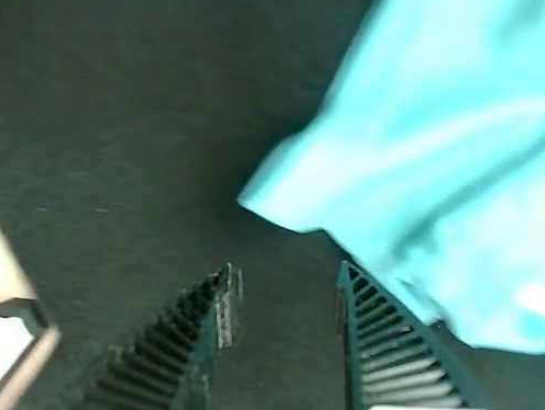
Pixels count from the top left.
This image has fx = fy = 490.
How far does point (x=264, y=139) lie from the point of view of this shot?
17 centimetres
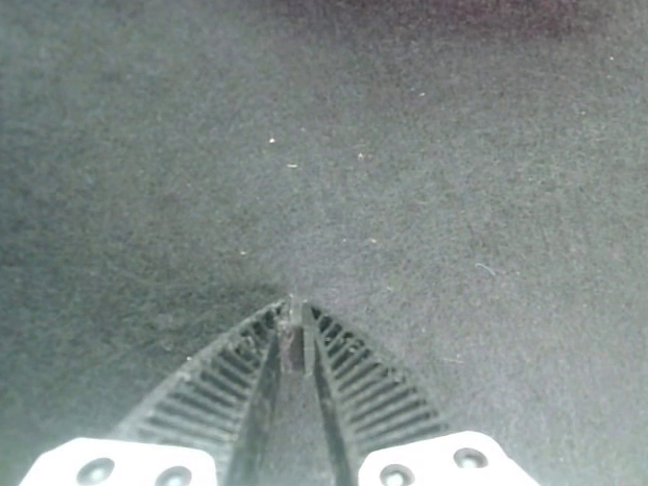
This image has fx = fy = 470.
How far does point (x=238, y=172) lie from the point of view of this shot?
14 centimetres
